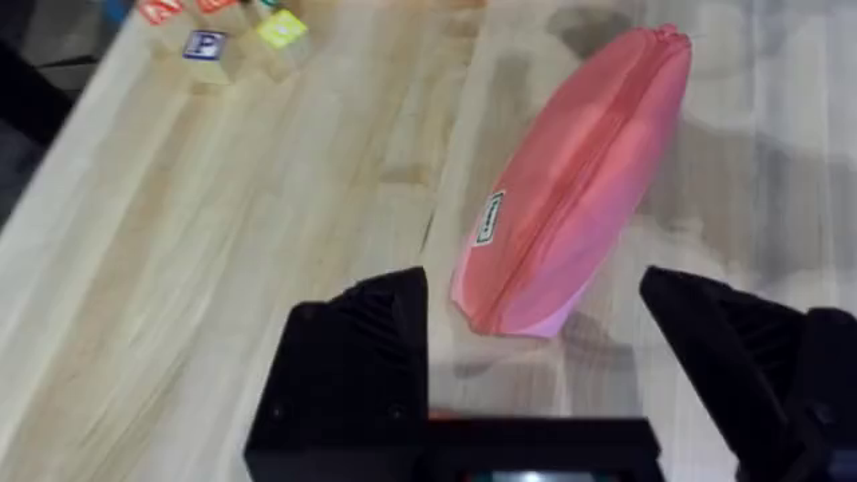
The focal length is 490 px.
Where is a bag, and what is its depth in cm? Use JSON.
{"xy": [576, 174], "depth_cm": 27.5}
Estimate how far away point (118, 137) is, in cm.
39.9
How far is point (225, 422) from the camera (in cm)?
31.5
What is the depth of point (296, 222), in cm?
36.4
